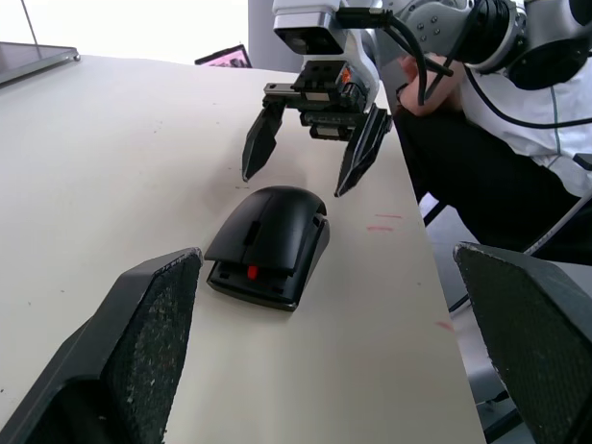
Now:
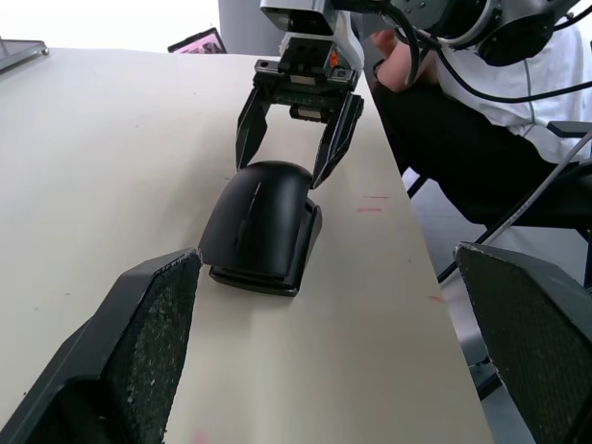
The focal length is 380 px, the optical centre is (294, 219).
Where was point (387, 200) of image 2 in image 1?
[400, 220]
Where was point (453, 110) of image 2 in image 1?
[475, 136]
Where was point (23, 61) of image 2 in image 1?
[54, 65]
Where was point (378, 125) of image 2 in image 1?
[397, 146]
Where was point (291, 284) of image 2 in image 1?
[291, 299]
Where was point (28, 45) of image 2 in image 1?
[61, 51]
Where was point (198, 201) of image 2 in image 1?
[207, 208]
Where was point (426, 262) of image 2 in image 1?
[436, 288]
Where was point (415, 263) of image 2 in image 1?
[425, 287]
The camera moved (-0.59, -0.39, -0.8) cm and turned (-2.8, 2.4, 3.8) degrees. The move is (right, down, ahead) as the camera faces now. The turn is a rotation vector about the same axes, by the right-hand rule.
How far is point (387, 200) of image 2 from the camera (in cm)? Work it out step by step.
In image 1: (400, 220)
Lens distortion: small
Without the rotation = (400, 220) rotated by (2.8, -2.4, -3.8) degrees = (382, 195)
Disparity in x = 382 - 387 = -5 px, too small to triangulate
Depth ≈ 32.1 cm
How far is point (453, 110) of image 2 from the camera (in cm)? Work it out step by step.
In image 1: (475, 136)
Lens distortion: small
Without the rotation = (475, 136) rotated by (2.8, -2.4, -3.8) degrees = (452, 107)
Disparity in y = 107 - 110 = -3 px, too small to triangulate
Depth ≈ 90.4 cm
